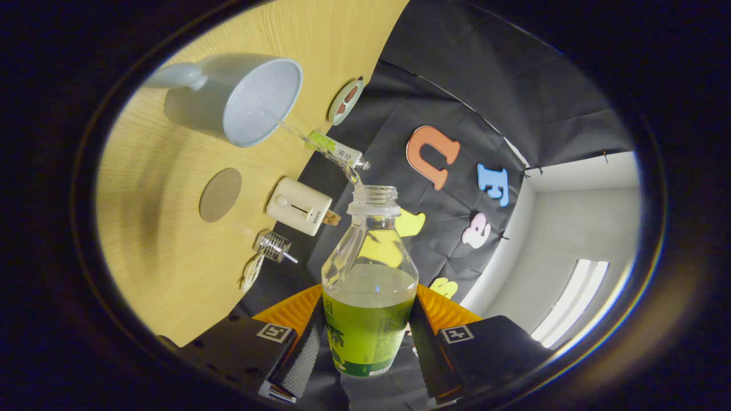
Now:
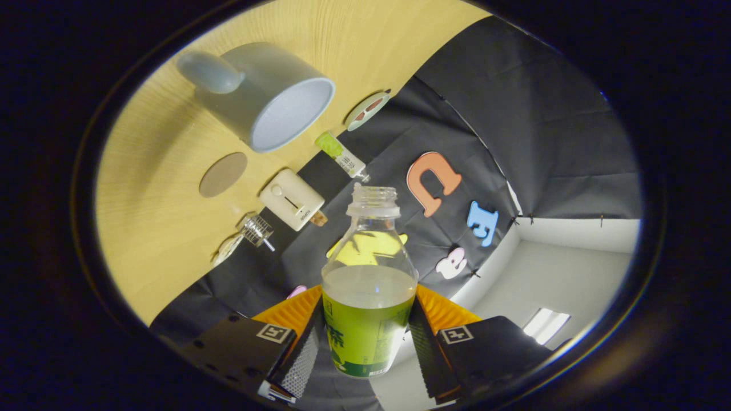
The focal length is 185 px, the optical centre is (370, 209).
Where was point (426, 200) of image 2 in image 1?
[432, 174]
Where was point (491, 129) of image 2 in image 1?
[472, 91]
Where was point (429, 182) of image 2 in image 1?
[430, 155]
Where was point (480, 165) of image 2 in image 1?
[473, 128]
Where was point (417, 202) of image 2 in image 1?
[424, 178]
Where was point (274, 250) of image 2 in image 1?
[297, 261]
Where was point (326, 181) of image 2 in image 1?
[329, 180]
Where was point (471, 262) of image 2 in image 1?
[495, 225]
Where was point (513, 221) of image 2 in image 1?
[523, 175]
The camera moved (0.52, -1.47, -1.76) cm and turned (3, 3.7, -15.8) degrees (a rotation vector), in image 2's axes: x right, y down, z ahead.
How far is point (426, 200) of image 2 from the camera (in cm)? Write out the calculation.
In image 1: (432, 174)
Lens distortion: too large to triangulate
Depth by eye: about 93.5 cm
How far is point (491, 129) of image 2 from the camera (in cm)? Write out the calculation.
In image 1: (472, 91)
Lens distortion: too large to triangulate
Depth by eye: about 77.1 cm
